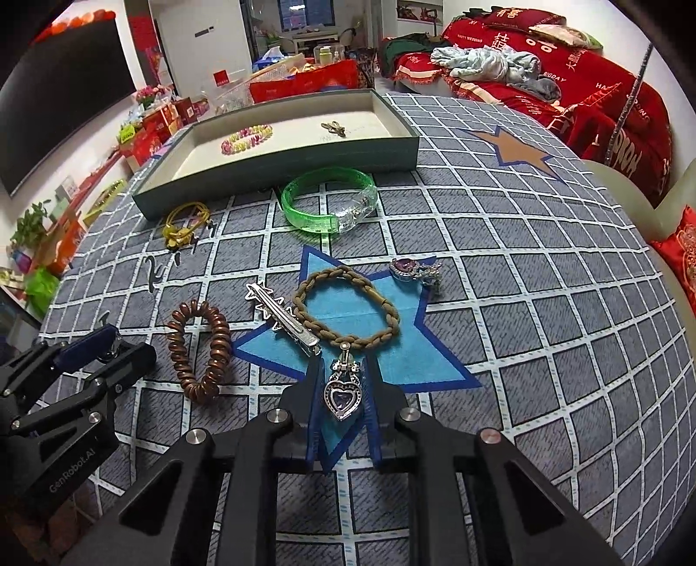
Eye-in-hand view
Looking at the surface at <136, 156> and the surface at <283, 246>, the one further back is the surface at <136, 156>.
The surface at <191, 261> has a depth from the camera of 18.5 centimeters.
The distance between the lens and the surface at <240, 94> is 62.2 centimeters.
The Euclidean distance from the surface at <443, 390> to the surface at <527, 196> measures 21.5 centimeters.
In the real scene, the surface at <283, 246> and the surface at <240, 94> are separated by 79.9 centimeters, point to point.
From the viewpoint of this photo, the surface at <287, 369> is 13.5 centimeters away.
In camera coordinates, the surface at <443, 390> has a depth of 12.2 centimeters.
